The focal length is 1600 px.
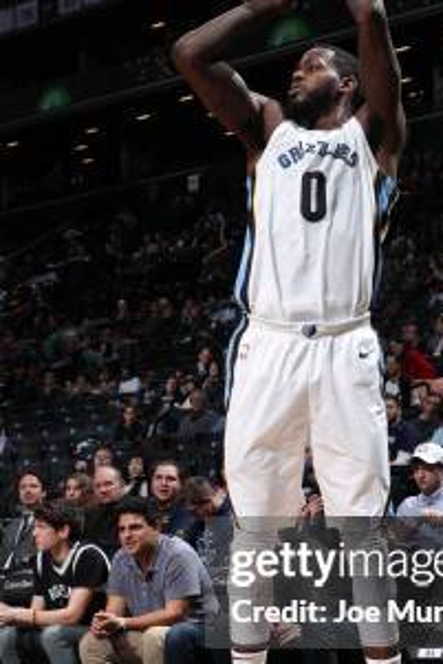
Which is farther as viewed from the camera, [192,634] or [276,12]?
[192,634]

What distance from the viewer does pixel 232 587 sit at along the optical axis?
4.93 metres

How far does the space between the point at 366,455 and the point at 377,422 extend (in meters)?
0.11

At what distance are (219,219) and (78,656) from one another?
1862 centimetres

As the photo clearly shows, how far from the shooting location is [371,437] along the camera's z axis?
465cm

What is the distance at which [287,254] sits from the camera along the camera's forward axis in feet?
15.5

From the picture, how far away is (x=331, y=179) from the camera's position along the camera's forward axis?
4739 mm

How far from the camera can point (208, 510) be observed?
8.46 m

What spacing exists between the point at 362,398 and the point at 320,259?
426 mm

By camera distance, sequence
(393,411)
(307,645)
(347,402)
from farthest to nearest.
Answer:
(393,411) → (307,645) → (347,402)

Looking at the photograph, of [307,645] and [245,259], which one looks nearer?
[245,259]

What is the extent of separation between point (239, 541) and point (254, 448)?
310mm

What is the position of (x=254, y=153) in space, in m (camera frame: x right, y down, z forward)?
(0.10, -0.55, 4.97)

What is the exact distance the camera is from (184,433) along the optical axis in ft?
43.6

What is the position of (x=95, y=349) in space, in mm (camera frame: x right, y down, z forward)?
(-1662, 235, 21324)

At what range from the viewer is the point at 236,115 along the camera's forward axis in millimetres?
4891

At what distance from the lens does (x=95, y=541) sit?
883cm

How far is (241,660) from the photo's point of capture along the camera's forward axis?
4860 millimetres

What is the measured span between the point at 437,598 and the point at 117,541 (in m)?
2.37

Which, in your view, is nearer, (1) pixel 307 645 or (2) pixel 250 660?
(2) pixel 250 660

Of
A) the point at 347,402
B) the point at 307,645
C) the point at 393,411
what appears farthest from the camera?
the point at 393,411

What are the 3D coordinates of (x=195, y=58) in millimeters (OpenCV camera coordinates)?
(-77, -806, 4743)

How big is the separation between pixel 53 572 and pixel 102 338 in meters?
14.0
